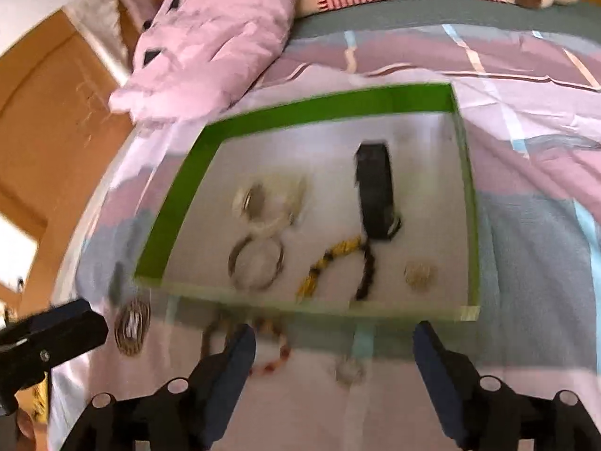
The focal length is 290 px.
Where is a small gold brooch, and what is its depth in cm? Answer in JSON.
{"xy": [418, 273], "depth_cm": 21.7}
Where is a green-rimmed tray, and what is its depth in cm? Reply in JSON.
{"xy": [166, 234], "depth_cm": 25.4}
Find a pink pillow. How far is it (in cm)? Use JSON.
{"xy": [217, 41], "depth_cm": 42.5}
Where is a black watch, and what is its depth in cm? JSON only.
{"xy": [375, 192], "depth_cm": 20.9}
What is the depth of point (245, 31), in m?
0.44
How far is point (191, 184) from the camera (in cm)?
28.3
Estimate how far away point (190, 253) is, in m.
0.28
